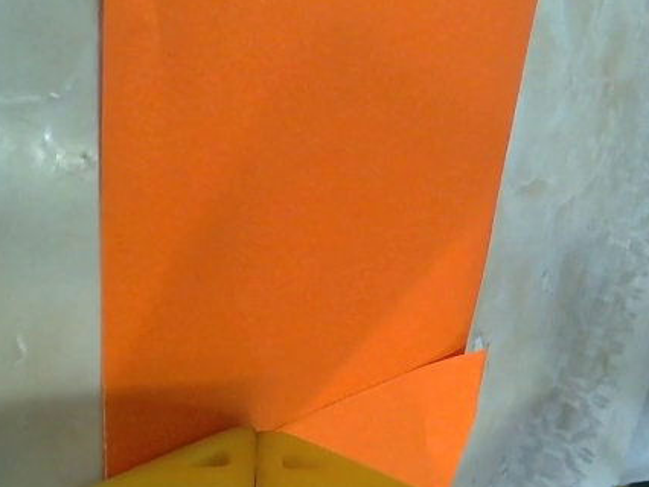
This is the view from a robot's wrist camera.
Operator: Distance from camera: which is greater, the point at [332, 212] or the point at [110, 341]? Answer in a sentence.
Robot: The point at [332, 212] is the farther one.
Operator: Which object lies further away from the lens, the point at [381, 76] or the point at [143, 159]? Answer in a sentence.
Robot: It's the point at [381, 76].
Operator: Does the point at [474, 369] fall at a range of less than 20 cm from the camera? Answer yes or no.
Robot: Yes
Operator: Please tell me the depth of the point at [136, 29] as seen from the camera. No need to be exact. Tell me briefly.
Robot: 6 cm, roughly.
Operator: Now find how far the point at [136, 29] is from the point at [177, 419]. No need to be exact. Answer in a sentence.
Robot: It's about 5 cm.
